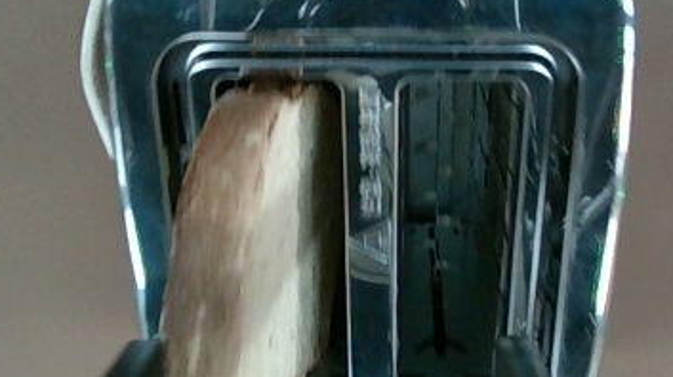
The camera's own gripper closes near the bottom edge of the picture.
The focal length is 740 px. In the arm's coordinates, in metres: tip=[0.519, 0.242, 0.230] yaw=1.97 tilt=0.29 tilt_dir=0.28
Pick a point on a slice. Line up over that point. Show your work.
Slice: at (256, 240)
Where the gripper would land: (352, 216)
Error right in the image ≈ -0.019 m
Error up in the image ≈ 0.019 m (measured parallel to the ground, though from here the point appears below the landing spot)
Image right, in the arm's axes = (cos(yaw), sin(yaw)) = (cos(1.97), sin(1.97)) = (-0.389, 0.921)
Image up, in the arm's axes = (-sin(yaw), cos(yaw)) = (-0.921, -0.389)
Move = error right × image right + error up × image up = -0.019 × (-0.389, 0.921) + 0.019 × (-0.921, -0.389) = (-0.010, -0.025) m
Goal = tip + move = (0.519, 0.242) + (-0.010, -0.025) = (0.509, 0.217) m
Distance to move = √((-0.010)² + (-0.025)²) = 0.027 m
Lined up before the move (within 0.02 m)? 0.027 ≥ 0.02, so no
